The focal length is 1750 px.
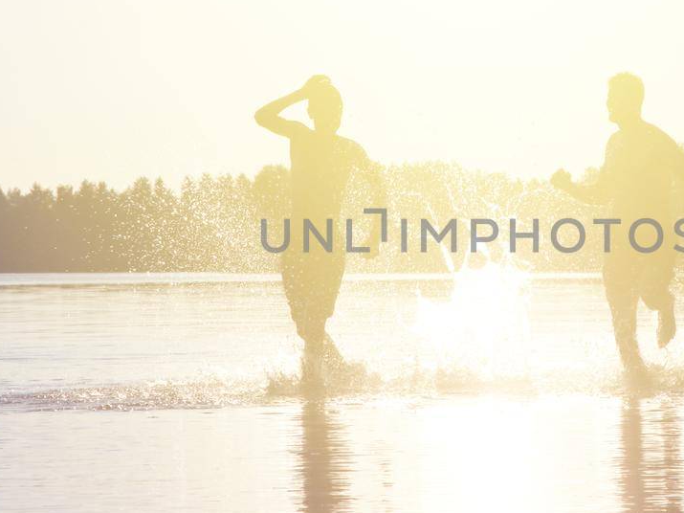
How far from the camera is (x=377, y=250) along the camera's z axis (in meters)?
17.9

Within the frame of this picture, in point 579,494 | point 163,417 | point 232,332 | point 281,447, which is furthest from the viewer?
point 232,332

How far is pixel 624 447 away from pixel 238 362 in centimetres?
1045

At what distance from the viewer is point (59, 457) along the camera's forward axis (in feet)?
37.0

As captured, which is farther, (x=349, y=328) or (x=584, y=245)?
(x=584, y=245)

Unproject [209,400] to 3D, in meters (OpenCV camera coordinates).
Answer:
(-1.17, 1.28, 15.65)

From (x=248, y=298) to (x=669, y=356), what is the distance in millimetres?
41148

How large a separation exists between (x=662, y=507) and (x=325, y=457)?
2877mm

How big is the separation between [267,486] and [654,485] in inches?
84.7

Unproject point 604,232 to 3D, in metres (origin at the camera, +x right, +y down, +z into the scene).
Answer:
(2.62, -0.24, 17.32)

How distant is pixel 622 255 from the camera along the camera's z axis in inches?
673

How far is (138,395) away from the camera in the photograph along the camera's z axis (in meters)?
16.2

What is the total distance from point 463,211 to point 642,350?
8.71 feet

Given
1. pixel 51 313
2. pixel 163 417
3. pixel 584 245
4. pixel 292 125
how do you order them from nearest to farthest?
pixel 163 417 < pixel 292 125 < pixel 51 313 < pixel 584 245

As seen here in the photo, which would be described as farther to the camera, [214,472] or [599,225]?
[599,225]

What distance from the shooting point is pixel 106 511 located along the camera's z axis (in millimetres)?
8967

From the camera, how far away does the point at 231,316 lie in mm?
39175

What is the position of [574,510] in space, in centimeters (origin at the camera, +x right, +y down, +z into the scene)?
(116, 127, 869)

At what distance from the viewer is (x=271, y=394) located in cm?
1628

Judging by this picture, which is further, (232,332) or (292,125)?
(232,332)

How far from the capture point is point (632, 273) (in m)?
17.1

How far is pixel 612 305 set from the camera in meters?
17.4

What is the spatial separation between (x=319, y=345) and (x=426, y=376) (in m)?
1.14
